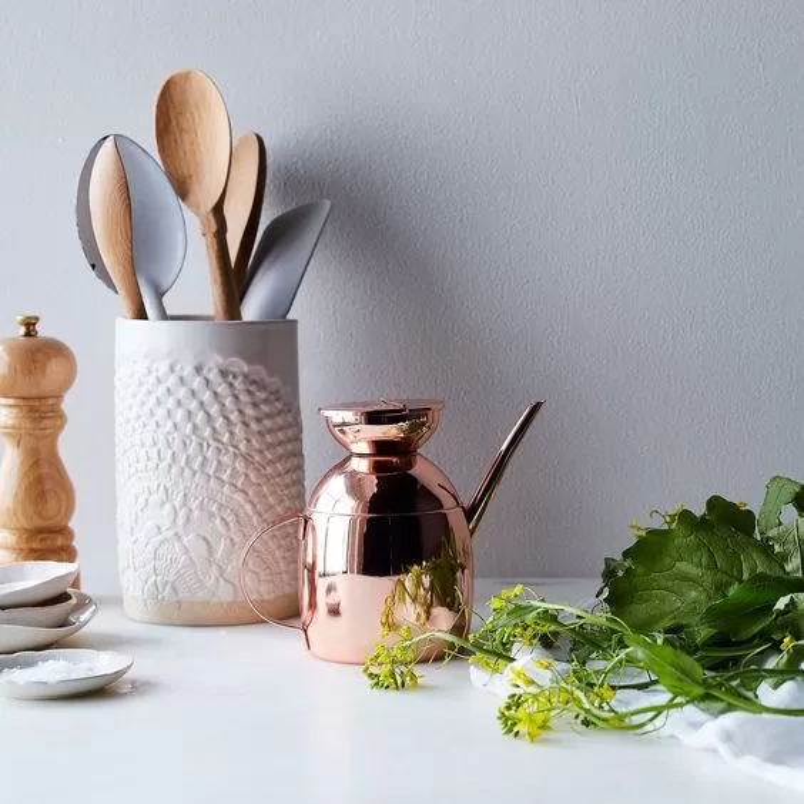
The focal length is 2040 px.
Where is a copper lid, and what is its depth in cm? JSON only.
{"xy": [382, 424], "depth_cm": 113.2}
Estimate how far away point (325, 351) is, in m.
1.332
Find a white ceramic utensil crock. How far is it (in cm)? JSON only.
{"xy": [207, 466], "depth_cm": 121.1}
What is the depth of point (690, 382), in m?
1.326
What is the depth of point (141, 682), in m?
1.114
